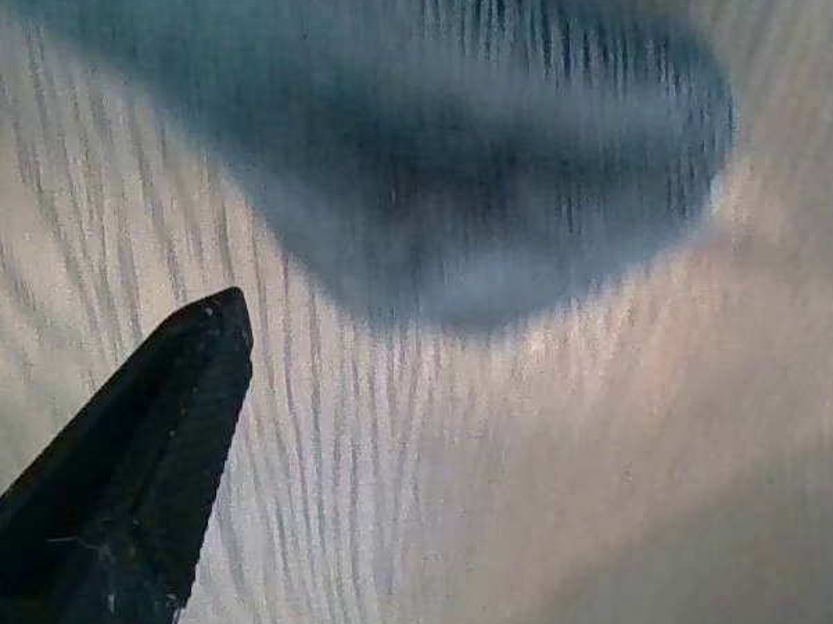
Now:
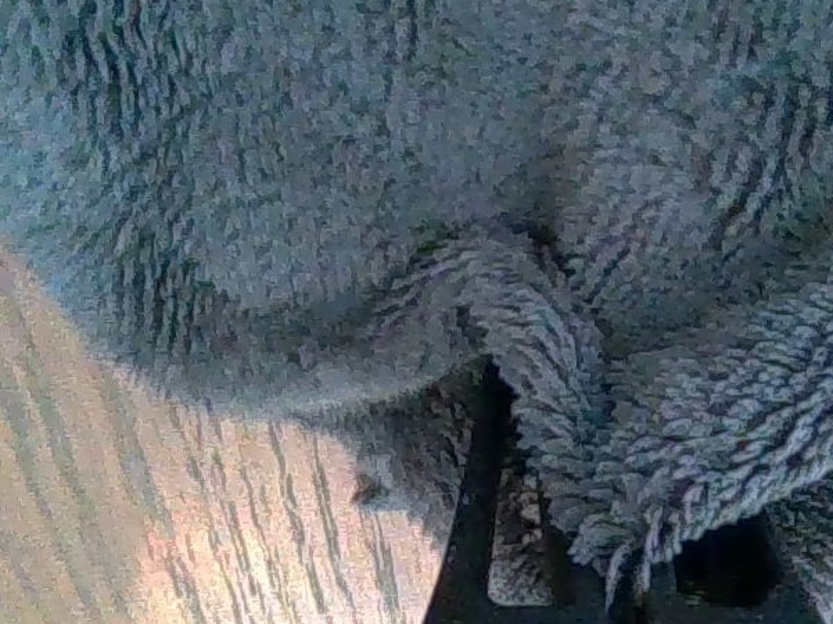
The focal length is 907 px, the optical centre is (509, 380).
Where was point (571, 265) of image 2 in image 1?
out of view
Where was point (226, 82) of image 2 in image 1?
out of view
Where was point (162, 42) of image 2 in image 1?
out of view
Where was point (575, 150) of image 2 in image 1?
out of view
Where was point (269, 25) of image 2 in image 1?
out of view
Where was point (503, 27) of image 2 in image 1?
out of view
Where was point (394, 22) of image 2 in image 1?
out of view
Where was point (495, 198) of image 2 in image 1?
out of view
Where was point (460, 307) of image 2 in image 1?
out of view
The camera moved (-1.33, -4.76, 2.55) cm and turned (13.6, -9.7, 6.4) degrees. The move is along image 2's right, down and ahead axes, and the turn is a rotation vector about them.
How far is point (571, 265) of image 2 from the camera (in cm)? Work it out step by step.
Same point in image 1: out of view, so can't triangulate
Depth ≈ 11.7 cm
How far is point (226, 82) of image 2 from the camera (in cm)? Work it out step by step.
Same point in image 1: out of view, so can't triangulate
Depth ≈ 10.9 cm
